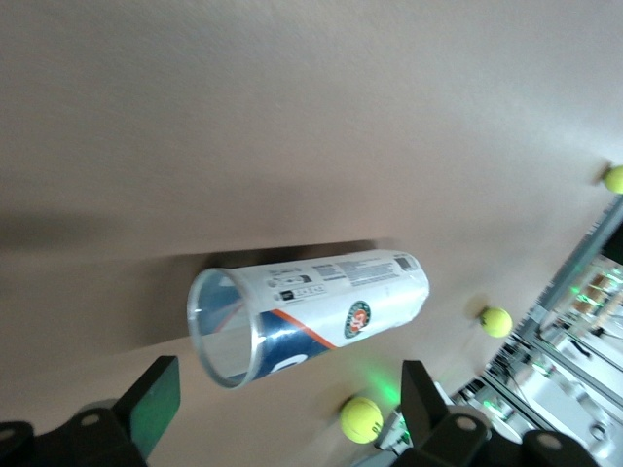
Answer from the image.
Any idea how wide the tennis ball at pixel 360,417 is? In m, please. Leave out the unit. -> 0.068
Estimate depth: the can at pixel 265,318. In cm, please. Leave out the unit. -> 22.5
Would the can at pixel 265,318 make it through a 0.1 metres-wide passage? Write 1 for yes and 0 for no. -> 1
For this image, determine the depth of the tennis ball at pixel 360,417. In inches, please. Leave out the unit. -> 23.2
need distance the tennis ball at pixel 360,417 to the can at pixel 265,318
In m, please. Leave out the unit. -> 0.445
